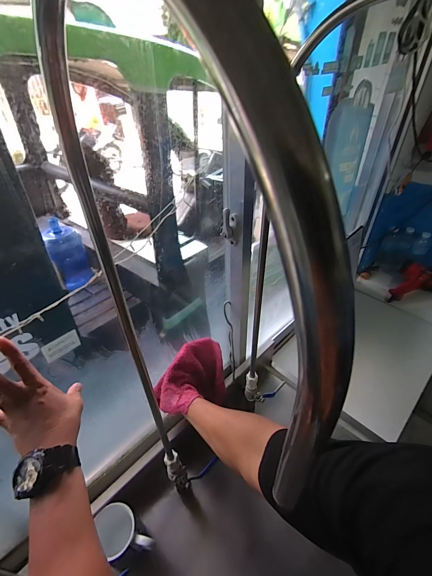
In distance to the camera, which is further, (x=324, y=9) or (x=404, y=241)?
(x=324, y=9)

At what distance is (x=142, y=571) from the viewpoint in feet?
1.866

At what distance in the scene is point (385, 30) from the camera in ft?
2.025

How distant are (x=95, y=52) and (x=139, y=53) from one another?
0.056 metres

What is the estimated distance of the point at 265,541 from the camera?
68.1cm

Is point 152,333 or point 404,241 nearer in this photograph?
point 152,333

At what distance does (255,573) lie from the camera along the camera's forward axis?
0.662 metres

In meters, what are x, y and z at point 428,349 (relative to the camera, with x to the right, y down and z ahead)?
(0.783, 0.228, 1.053)

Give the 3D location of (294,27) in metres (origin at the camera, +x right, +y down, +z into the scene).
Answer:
(0.597, -1.974, 2.164)

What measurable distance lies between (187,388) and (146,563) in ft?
1.138

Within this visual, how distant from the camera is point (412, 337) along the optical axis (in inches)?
43.31

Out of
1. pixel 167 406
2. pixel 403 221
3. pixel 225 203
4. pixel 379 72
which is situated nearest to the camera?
pixel 225 203

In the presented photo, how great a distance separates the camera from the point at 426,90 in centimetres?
101.4

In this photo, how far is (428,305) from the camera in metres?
1.149

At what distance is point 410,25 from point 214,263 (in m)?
0.654

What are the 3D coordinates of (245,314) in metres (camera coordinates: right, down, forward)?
(0.076, 0.070, 0.739)

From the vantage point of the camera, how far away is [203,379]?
2.269 feet

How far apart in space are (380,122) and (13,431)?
4.065ft

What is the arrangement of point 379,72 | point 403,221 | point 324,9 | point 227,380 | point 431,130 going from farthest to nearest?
point 324,9 → point 403,221 → point 431,130 → point 379,72 → point 227,380

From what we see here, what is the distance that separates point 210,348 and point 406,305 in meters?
0.945

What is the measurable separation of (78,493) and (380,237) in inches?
53.82

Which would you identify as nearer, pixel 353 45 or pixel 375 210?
pixel 353 45

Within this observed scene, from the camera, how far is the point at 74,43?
30.5 centimetres
